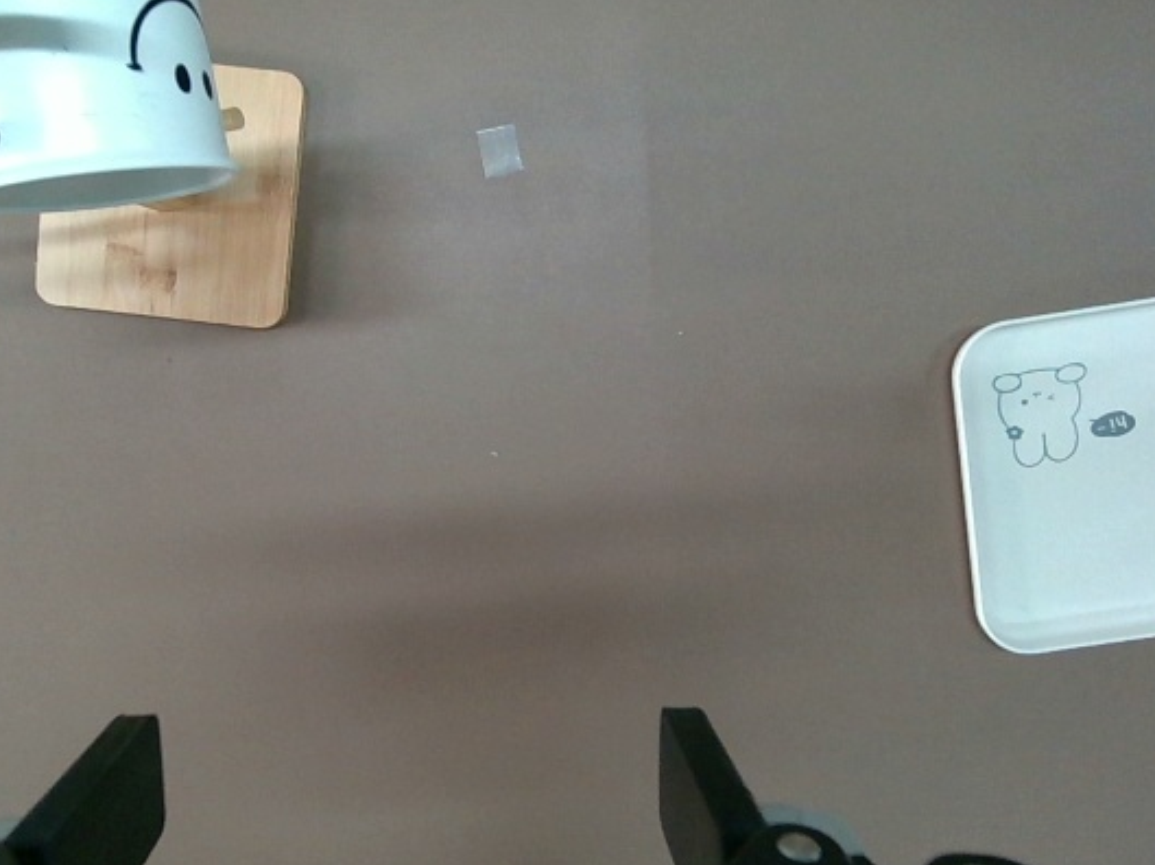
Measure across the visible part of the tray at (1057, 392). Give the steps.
Real size ≈ 21.8 cm
Edges: (1056, 315), (1056, 649)
Size in the image = 649 - 315 = 334 px
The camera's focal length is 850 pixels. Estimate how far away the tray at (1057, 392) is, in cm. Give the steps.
Depth = focal length × real size / size in the image = 850 × 21.8 / 334 = 55.5 cm
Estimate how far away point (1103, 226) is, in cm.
52.9
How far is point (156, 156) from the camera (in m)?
0.269
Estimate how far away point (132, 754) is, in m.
0.138
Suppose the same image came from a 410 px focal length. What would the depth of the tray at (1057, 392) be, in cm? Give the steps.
Depth = focal length × real size / size in the image = 410 × 21.8 / 334 = 26.8 cm
